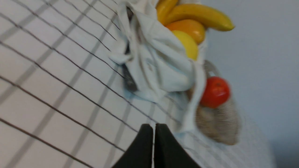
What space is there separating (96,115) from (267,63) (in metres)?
0.561

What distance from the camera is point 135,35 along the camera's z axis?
378 mm

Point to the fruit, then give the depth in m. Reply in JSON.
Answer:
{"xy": [189, 44], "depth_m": 0.397}

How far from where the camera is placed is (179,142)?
424 millimetres

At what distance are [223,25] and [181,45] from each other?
0.101 metres

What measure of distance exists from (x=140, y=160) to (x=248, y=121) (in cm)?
84.0

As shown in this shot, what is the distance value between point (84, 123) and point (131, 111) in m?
0.091

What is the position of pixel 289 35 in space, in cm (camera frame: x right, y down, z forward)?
(36.9, -13.6, 56.3)

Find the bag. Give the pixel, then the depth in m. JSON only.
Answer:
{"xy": [158, 62], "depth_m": 0.375}

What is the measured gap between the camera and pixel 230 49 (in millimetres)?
616

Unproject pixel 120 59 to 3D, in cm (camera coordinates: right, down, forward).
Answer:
(-4.8, -4.3, 33.7)

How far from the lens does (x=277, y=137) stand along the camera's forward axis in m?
0.876

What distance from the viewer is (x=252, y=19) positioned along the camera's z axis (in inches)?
21.50

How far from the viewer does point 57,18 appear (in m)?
0.301

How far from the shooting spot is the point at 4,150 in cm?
18.1

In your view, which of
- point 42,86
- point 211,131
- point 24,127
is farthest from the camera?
point 211,131

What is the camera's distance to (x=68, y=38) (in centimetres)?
29.9

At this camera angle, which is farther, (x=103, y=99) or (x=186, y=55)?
(x=186, y=55)

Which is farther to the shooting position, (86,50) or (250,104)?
(250,104)
